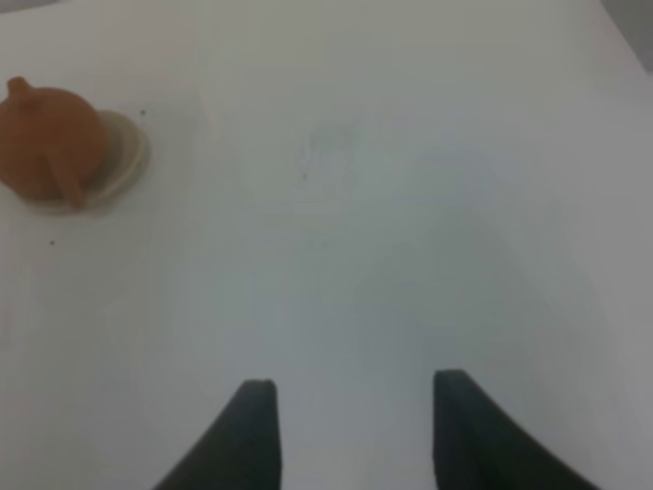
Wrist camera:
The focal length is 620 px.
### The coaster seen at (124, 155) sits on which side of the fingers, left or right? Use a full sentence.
The lateral correction needed for the coaster seen at (124, 155) is to the left.

